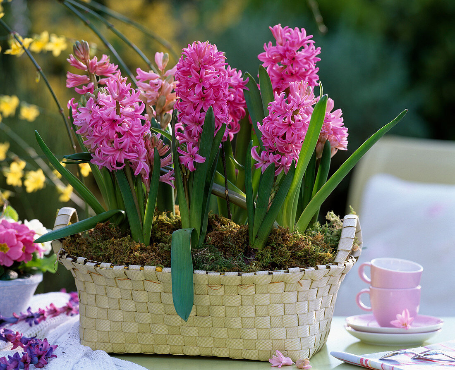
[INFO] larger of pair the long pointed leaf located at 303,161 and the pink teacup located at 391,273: the long pointed leaf
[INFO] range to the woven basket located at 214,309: 86.1 centimeters
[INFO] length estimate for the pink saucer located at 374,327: 13.6 centimeters
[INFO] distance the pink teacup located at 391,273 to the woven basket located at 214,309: 26.8 centimeters
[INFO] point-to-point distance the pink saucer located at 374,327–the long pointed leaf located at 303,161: 26.3 centimeters
